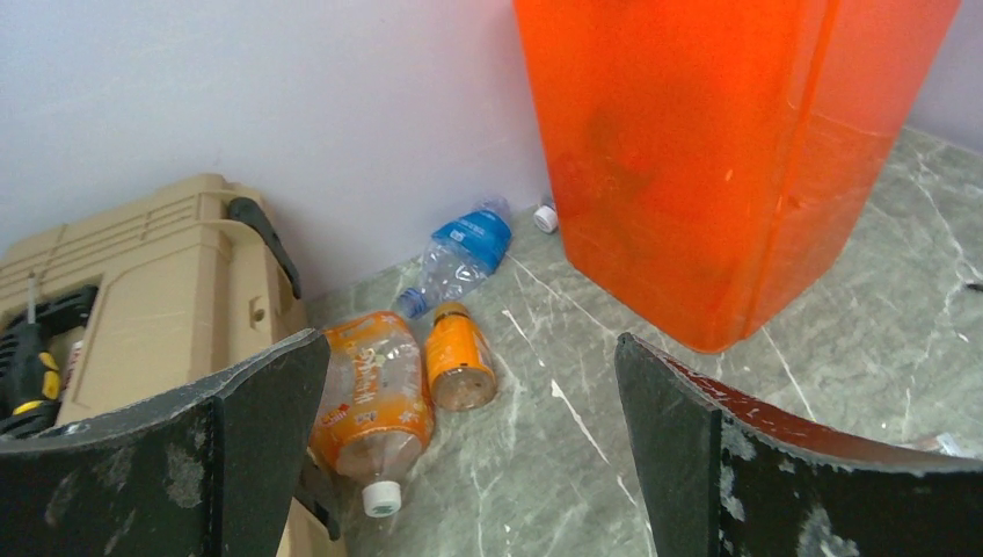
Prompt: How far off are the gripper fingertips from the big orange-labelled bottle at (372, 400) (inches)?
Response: The big orange-labelled bottle at (372, 400) is 12.5 in away.

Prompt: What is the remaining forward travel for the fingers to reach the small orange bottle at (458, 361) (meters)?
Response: 0.155 m along the approach axis.

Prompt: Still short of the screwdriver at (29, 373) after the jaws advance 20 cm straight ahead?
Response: no

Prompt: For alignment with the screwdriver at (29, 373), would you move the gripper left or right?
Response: From what I can see, left.

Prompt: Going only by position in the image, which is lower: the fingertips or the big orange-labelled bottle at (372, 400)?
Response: The big orange-labelled bottle at (372, 400) is lower in the image.

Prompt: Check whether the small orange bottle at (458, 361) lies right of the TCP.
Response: no

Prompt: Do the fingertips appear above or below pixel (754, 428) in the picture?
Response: In the picture, the fingertips are above pixel (754, 428).

